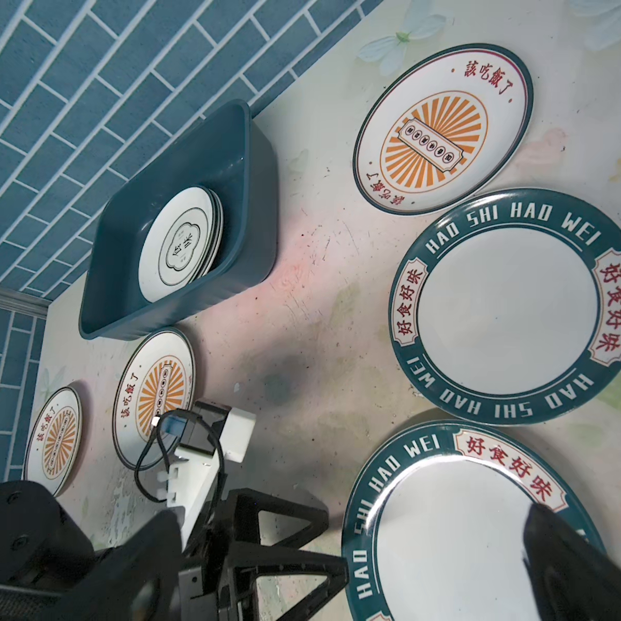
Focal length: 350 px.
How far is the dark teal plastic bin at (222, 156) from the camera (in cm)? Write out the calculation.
Actual span: about 36.2 cm
Opposite edges: (79, 315), (276, 167)
Span in the image = sqrt((276 - 79)^2 + (315 - 167)^2) = 246 px
Depth = focal length * actual span / span in the image = 350 * 36.2 / 246 = 51.5 cm
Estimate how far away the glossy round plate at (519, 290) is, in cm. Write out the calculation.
Actual span: about 18.0 cm
Opposite edges: (507, 189), (526, 423)
Span in the image = sqrt((526 - 507)^2 + (423 - 189)^2) = 235 px
Depth = focal length * actual span / span in the image = 350 * 18.0 / 235 = 26.8 cm
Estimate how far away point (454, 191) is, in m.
0.337
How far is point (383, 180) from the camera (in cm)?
38.2
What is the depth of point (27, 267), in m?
0.749
